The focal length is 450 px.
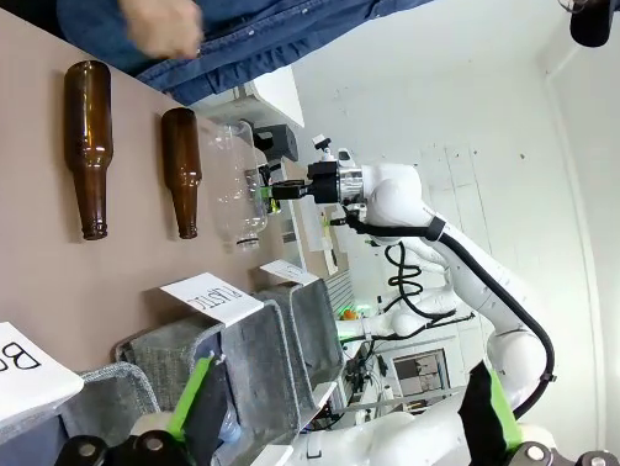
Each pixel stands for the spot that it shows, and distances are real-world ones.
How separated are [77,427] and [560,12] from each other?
3343mm

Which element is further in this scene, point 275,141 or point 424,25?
point 275,141

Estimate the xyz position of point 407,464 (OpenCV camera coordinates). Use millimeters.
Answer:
(193, 454, 787)

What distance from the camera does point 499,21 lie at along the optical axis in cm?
268.6

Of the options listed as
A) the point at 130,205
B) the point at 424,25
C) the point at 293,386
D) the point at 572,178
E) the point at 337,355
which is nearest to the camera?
the point at 130,205

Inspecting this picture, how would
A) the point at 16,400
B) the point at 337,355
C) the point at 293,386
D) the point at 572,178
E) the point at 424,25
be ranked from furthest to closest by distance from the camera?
the point at 572,178, the point at 424,25, the point at 337,355, the point at 293,386, the point at 16,400

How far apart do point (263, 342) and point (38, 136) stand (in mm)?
445

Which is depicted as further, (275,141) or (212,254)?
(275,141)

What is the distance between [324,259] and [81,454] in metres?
2.30

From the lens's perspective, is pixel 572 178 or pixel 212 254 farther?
pixel 572 178

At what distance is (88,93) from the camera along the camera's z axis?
16.46 inches

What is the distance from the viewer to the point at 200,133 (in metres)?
0.78

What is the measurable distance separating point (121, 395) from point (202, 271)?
347 mm

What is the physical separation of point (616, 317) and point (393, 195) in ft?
10.39

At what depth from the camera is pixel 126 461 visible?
0.09 metres

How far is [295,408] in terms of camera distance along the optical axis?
2.196ft

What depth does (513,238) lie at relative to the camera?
3.47 meters

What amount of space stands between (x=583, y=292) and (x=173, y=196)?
371.4cm

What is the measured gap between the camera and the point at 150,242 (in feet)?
1.83

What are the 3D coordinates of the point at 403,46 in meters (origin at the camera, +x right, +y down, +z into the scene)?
(0.684, -1.387, 3.070)

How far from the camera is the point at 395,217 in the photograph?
2.785 feet

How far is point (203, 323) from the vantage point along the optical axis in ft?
1.66

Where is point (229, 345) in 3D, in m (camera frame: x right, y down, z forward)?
(-0.127, 0.177, 0.682)
